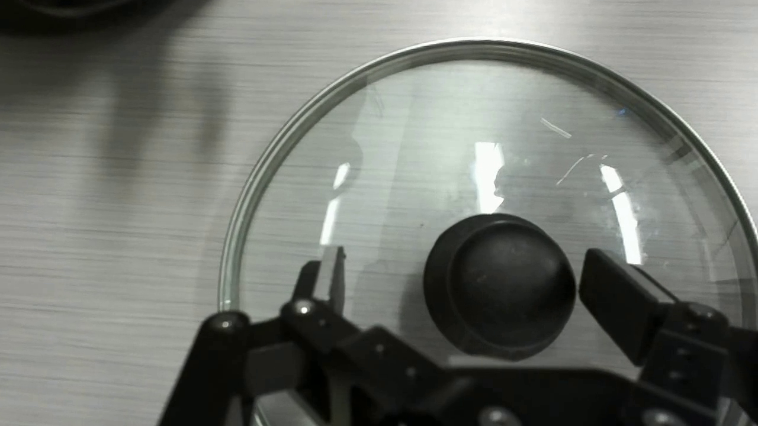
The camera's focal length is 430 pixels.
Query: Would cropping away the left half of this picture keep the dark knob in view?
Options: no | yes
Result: yes
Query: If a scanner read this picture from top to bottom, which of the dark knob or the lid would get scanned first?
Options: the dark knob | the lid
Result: the lid
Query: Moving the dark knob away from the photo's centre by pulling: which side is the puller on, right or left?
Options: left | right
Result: right
